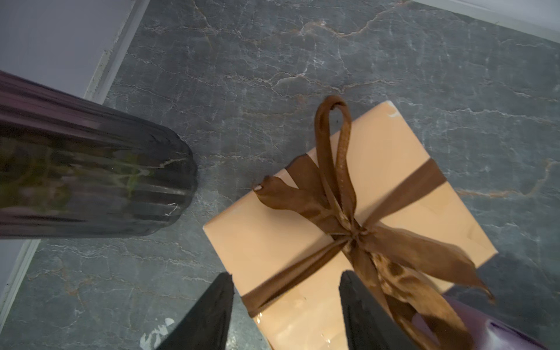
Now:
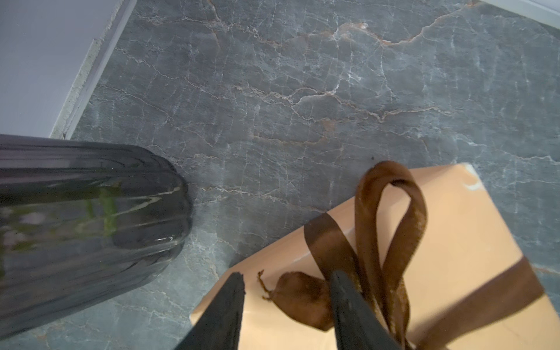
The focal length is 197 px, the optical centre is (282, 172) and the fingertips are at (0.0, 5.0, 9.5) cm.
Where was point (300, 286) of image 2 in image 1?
[280, 190]
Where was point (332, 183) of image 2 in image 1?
[307, 143]
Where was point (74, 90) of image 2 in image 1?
[89, 93]
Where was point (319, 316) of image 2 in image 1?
[295, 204]
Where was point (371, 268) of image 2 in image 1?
[328, 171]
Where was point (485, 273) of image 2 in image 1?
[406, 171]
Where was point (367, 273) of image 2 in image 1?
[323, 175]
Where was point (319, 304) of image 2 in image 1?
[293, 201]
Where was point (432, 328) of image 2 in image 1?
[372, 212]
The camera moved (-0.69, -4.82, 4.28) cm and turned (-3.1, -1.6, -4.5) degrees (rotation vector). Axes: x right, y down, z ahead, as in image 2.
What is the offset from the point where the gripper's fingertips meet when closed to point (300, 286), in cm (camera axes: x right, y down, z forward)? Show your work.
In image 1: (280, 190)
Lens distortion: small
Corrected for the turn = (280, 190) rotated by (3.1, 1.6, 4.5) degrees = (285, 179)
Parallax in y = 179 - 286 = -107 px
Pixels from centre = 179 - 172 = 7 px
Depth = (focal length * move down - pixels from centre * move ahead) / parallax = (197 * (-4.82) - 7 * 4.28) / (-107) = (-949.54 - 29.96) / (-107) = -979.5 / (-107) = 9.2 cm
Right of the camera ≈ 0.8 cm
Down from the camera ≈ 5.0 cm
From the fingertips = (right, down, depth) - fingertips = (0.8, 5.0, 9.2) - (0.0, 5.0, 9.5) = (0.8, 0.0, -0.3) cm
Between the fingers? yes
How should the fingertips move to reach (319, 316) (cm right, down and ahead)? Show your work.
In image 1: (295, 204)
Lens distortion: small
Corrected for the turn = (295, 204) rotated by (3.1, 1.6, 4.5) degrees = (298, 194)
Parallax in y = 194 - 316 = -122 px
Pixels from centre = 194 - 172 = 22 px
Depth = (focal length * move down - pixels from centre * move ahead) / parallax = (197 * (-4.82) - 22 * 4.28) / (-122) = (-949.54 - 94.16) / (-122) = -1043.7 / (-122) = 8.6 cm
Right of the camera ≈ 1.6 cm
Down from the camera ≈ 5.9 cm
From the fingertips = (right, down, depth) - fingertips = (1.6, 5.9, 8.6) - (0.0, 5.0, 9.5) = (1.6, 0.9, -0.9) cm
Between the fingers? yes
